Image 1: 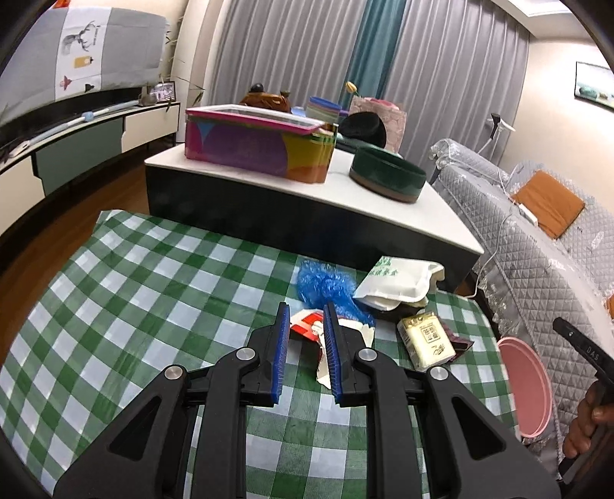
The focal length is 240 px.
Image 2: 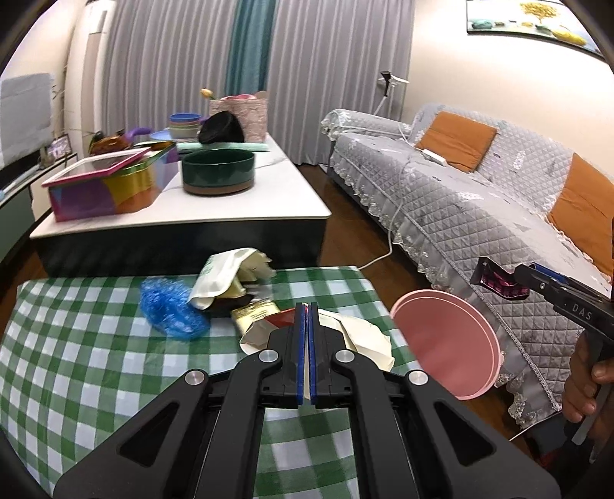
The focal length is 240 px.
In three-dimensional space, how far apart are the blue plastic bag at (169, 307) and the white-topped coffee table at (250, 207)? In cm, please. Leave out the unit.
18.8

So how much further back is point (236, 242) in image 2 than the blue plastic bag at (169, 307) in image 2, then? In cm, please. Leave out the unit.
8.0

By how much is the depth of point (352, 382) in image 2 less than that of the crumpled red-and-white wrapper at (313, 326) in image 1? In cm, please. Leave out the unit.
16.6

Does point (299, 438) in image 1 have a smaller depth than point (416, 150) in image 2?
Yes.

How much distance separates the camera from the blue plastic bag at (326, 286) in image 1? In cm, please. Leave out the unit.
26.5

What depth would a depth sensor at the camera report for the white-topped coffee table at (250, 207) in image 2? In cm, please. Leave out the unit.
35.0

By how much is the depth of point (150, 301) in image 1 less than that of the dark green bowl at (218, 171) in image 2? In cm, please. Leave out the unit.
11.9

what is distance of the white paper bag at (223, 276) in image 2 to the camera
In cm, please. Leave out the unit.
25.2

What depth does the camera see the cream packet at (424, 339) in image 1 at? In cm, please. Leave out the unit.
24.7

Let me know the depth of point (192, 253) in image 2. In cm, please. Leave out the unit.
33.0

